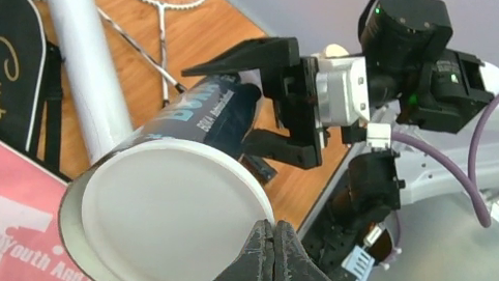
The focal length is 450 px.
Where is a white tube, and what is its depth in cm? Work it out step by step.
Pixel: (99, 103)
Endpoints: (61, 50), (104, 39)
Span in pixels = √((104 - 61)² + (50 - 39)²) = 44 px
Actual span ≈ 5.8 cm
Distance from the camera = focal length · actual span / span in pixels = 450 · 5.8 / 44 = 59.3 cm
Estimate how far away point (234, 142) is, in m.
0.307
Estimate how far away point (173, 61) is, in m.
0.737
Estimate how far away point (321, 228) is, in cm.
69.7
